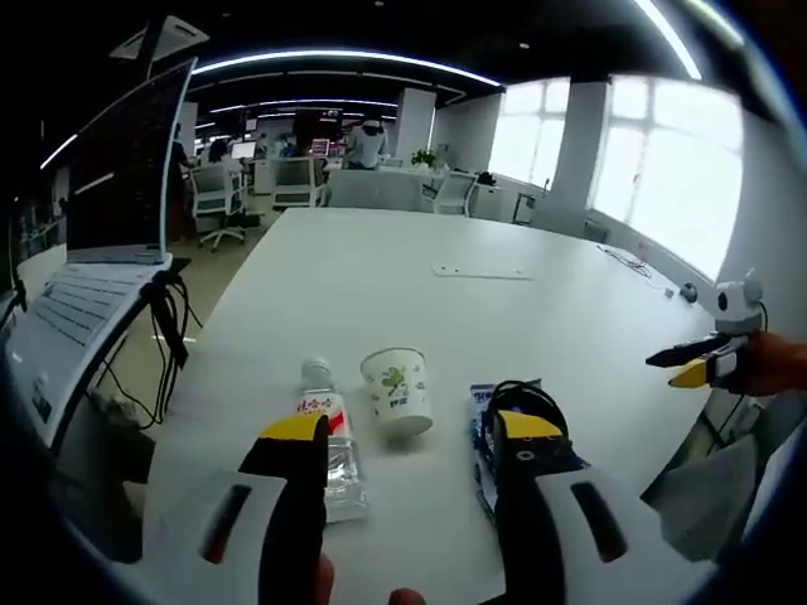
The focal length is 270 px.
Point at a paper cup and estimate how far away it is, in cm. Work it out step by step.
Location: (397, 391)
Edge pixels: (368, 397), (427, 388)
Size in the image = sqrt((427 - 368)^2 + (397 - 388)^2) = 60 px
Actual size: about 5.8 cm
Distance = focal length * actual size / size in the image = 270 * 5.8 / 60 = 26.1 cm
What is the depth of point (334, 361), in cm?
33.4
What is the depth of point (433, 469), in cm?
22.4
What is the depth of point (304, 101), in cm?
439.8
